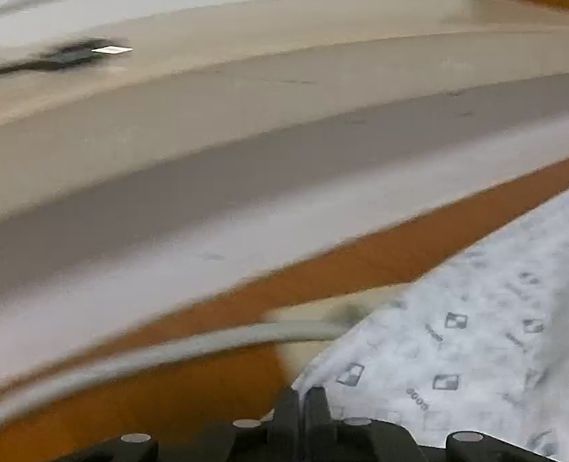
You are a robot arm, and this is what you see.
What distance separates the spot at pixel (128, 118) from the camera? Report lengths in cm. Answer in JSON.
Answer:
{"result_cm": 12.8}
What distance separates the spot at pixel (205, 250) from the camera? Report lengths in cm. Answer in JSON.
Answer:
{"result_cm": 20.8}
What distance separates the spot at pixel (363, 442) from the camera? Report lengths in cm. Answer in JSON.
Answer:
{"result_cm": 9.6}
What distance separates the spot at pixel (194, 81) from the camera? Report lengths in cm. Answer in JSON.
Answer:
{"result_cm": 13.4}
What distance separates the spot at pixel (107, 403) from the camera? Report lengths in cm. Answer in JSON.
Answer:
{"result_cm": 17.2}
